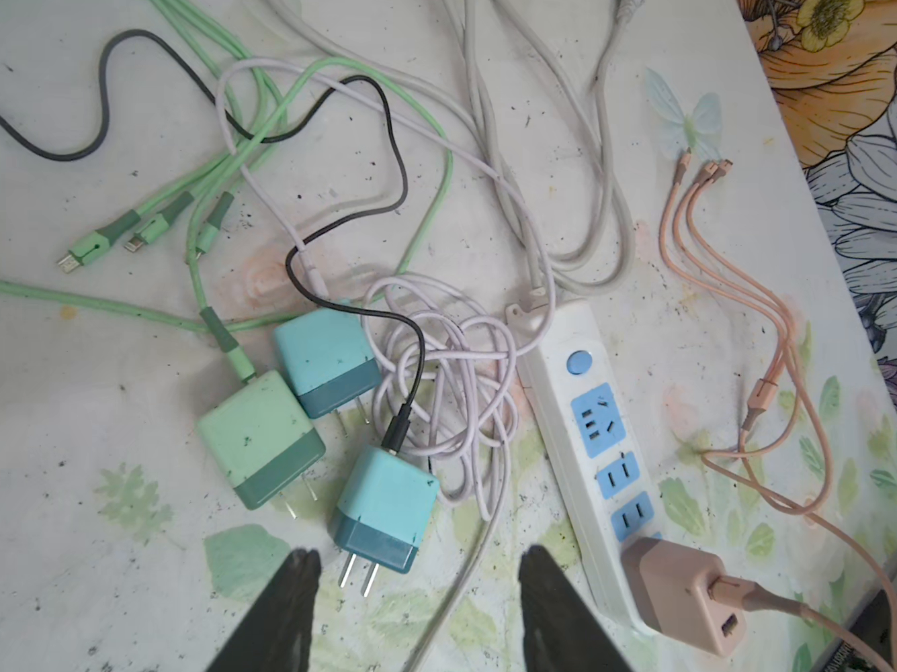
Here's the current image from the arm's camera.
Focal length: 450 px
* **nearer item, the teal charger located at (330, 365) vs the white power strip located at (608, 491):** The teal charger.
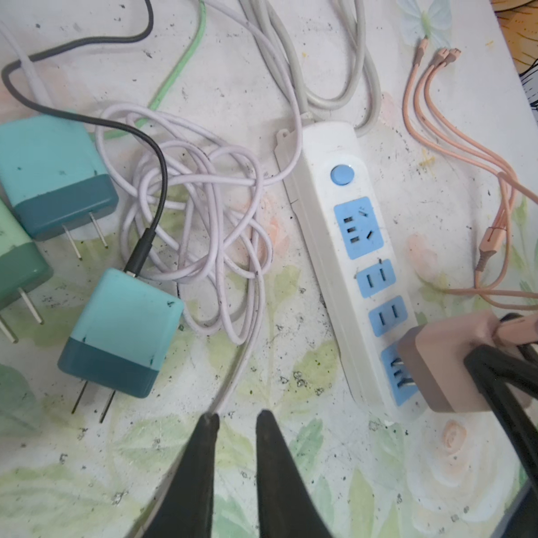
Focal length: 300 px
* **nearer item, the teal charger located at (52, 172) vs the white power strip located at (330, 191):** The teal charger.
